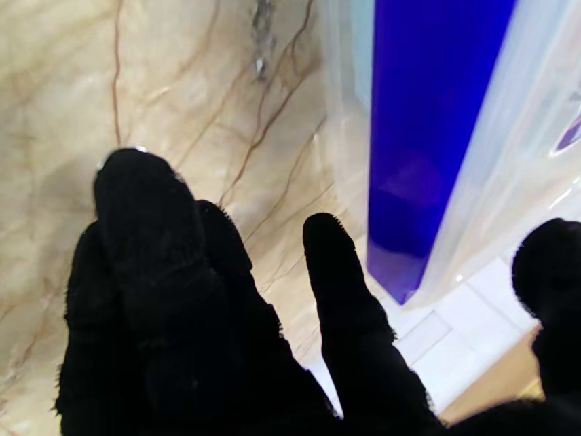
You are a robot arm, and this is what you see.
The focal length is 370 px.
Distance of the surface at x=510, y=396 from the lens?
359 mm
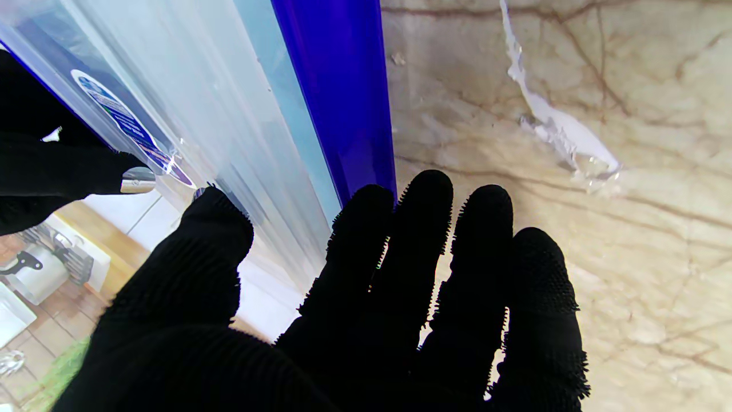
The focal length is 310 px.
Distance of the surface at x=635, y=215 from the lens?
108 mm
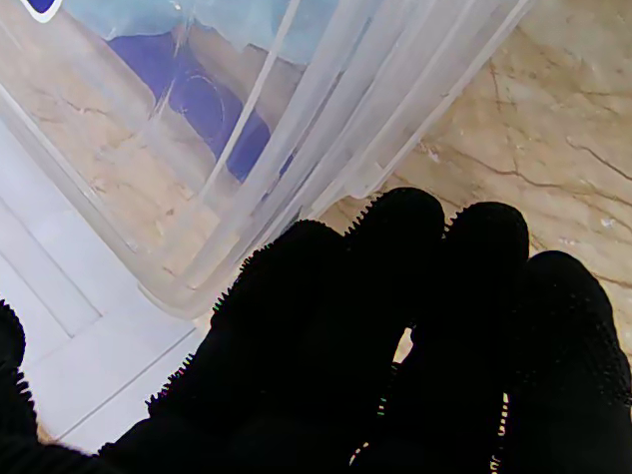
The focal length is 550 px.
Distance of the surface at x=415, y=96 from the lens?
183 mm
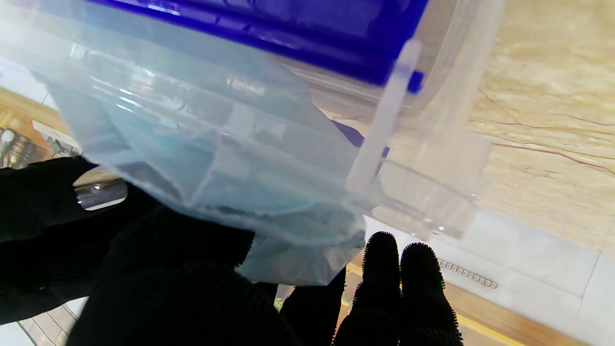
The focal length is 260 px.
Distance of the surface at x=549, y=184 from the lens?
180 mm
